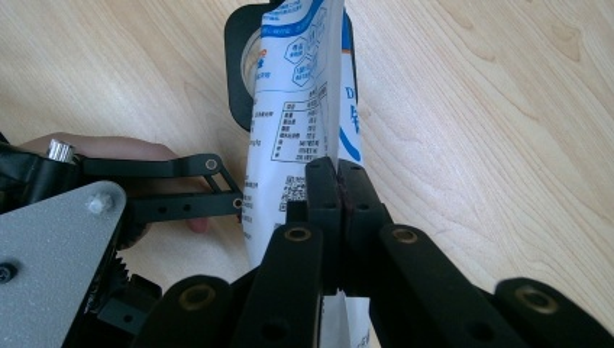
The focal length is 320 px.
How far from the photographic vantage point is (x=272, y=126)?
0.440 feet

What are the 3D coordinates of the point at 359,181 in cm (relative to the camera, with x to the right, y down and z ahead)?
(1.6, 0.2, 9.2)

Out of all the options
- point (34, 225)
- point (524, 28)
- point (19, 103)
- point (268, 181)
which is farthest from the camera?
point (524, 28)

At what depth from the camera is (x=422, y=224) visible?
0.266 metres

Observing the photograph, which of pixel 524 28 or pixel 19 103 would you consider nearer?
pixel 19 103

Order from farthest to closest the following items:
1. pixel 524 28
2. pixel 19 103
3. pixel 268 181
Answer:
pixel 524 28 > pixel 19 103 > pixel 268 181

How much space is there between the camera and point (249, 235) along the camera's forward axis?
0.459 feet

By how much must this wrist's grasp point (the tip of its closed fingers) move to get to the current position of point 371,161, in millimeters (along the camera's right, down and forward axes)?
(45, -17, 151)

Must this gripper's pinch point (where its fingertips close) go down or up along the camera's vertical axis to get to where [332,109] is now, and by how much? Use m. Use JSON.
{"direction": "up", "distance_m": 0.029}

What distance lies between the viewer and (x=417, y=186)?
0.265m

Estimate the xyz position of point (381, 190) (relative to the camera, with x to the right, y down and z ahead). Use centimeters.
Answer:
(6.3, 1.4, 26.4)

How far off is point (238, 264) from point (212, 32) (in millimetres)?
190

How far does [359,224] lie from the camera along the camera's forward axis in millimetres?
78

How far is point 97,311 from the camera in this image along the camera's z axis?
12.9cm

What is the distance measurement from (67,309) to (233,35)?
0.493 feet

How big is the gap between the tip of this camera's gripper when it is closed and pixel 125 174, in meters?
0.084

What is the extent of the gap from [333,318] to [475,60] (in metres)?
0.263

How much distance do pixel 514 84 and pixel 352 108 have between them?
0.726ft

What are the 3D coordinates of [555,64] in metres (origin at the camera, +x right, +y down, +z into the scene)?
(0.217, -0.095, 0.272)

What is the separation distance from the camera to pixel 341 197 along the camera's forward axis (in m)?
0.086

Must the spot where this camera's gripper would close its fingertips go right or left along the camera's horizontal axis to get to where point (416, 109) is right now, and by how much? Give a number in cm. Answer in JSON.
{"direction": "right", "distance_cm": 8.4}

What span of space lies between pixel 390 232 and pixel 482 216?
0.236m

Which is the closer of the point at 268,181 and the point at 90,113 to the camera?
the point at 268,181

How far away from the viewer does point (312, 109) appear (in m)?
0.129

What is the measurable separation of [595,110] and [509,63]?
8.9cm

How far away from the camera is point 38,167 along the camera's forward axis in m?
0.084

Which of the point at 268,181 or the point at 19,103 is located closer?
the point at 268,181
